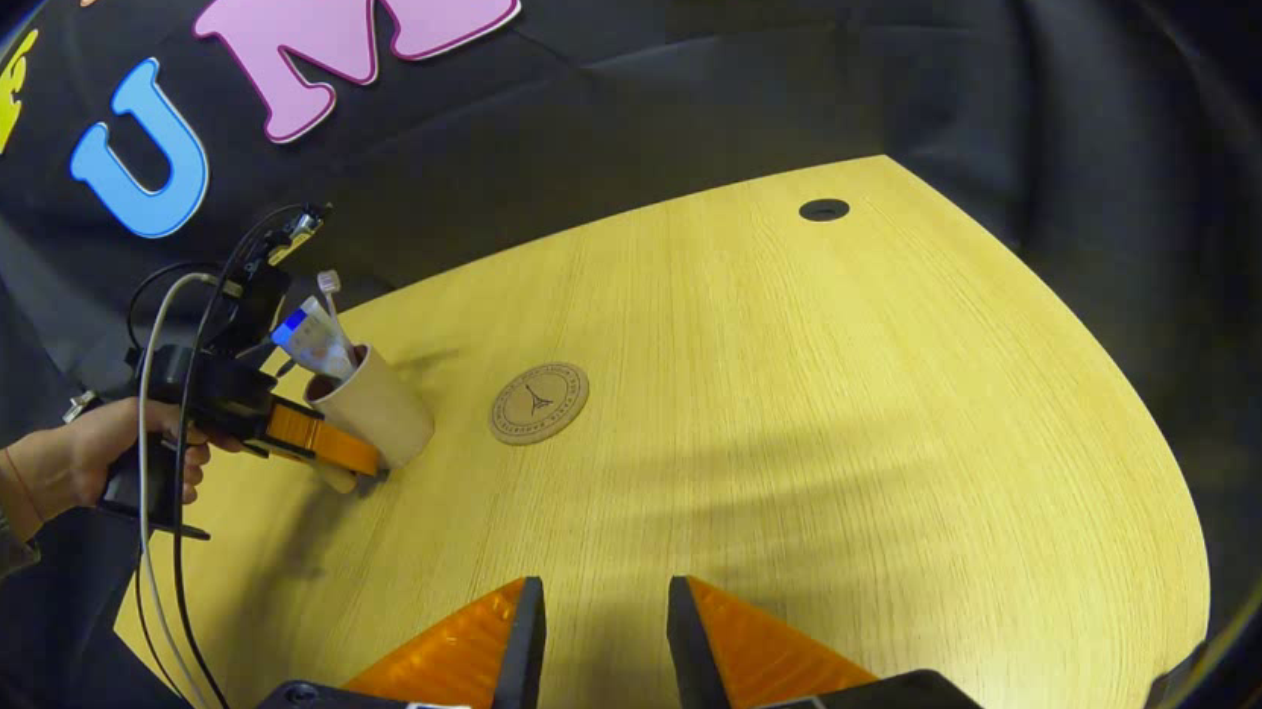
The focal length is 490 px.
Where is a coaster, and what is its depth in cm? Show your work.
Pixel: (541, 400)
Opposite edges: (490, 427), (587, 379)
Size in the image = √((587 − 490)² + (427 − 379)²) = 108 px
True size ≈ 9.1 cm
Depth = focal length × true size / size in the image = 490 × 9.1 / 108 = 41.3 cm
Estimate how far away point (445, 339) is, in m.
0.55
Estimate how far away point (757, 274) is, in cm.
40.7
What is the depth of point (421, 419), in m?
0.41
